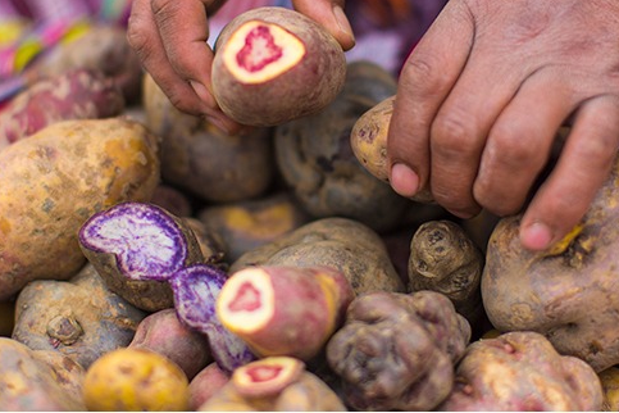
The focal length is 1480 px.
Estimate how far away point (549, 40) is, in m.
0.59
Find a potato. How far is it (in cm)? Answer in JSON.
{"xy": [608, 269], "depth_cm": 59.1}
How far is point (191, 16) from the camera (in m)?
0.66
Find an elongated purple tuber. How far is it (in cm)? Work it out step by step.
Location: (205, 313)
Edge pixels: (185, 268), (236, 367)
Apparent span = sqrt((236 - 185)**2 + (367 - 268)**2) = 111 px
Actual span ~ 4.6 cm
Distance = focal length * actual span / apparent span = 1480 * 4.6 / 111 = 61.3 cm
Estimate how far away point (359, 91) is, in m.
0.71
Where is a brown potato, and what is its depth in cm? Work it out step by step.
Location: (276, 67)
Edge pixels: (210, 73), (345, 59)
Apparent span = sqrt((345 - 210)**2 + (73 - 59)**2) = 136 px
Actual span ~ 5.6 cm
Distance = focal length * actual span / apparent span = 1480 * 5.6 / 136 = 60.9 cm
